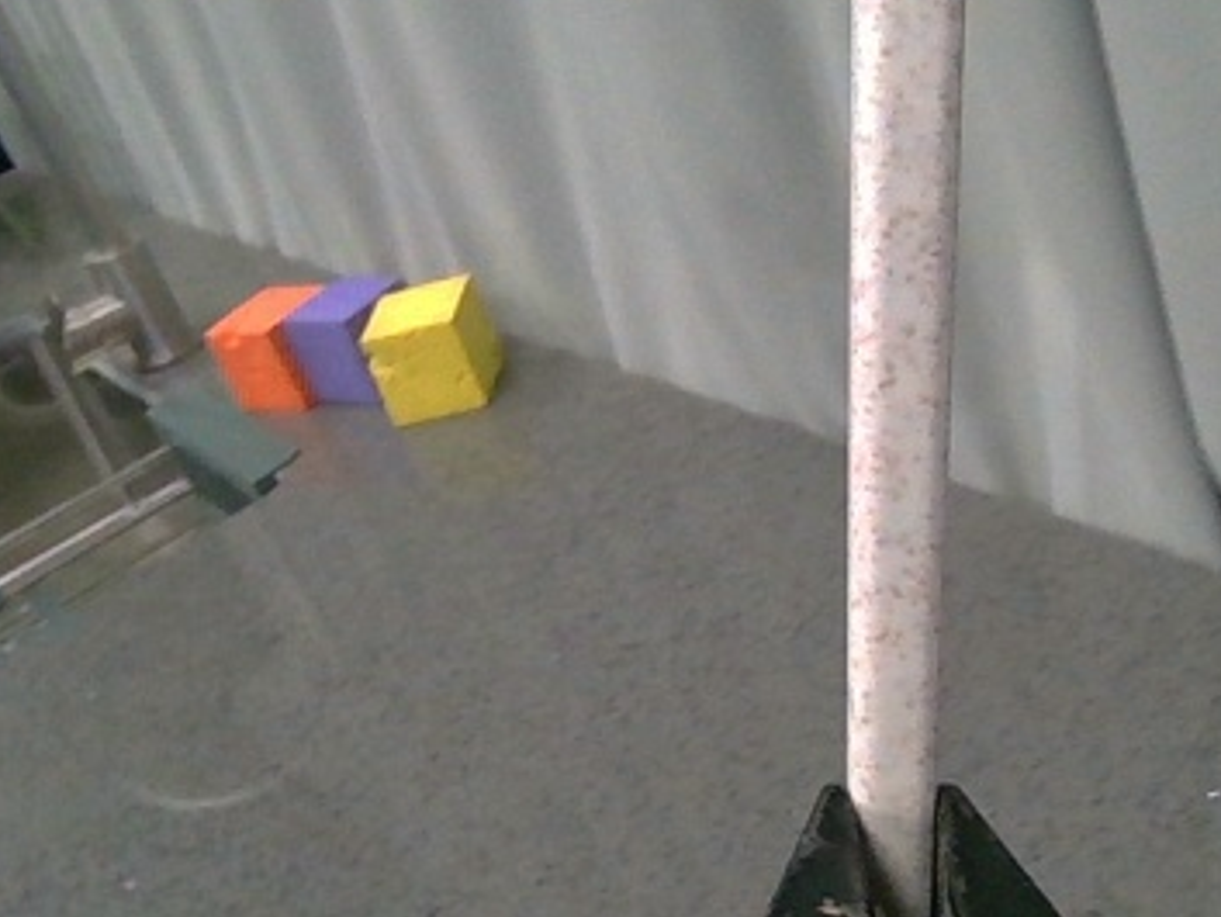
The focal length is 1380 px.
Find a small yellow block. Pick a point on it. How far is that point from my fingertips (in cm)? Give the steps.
Where the fingertips would meet: pixel (849, 827), depth: about 10.0 cm
Small yellow block: pixel (430, 337), depth: about 76.4 cm
Forward = object depth - fingertip depth = 76.4 - 10.0 = 66.4 cm
Right of the fingertips: about -18.0 cm
Down from the fingertips: about -12.3 cm
Total distance = sqrt(forward^2 + right^2 + down^2) = sqrt(66.4^2 + (-18.0)^2 + (-12.3)^2) = 69.9 cm
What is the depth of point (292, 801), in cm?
54.5
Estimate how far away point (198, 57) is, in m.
0.997
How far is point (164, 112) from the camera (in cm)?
112.1
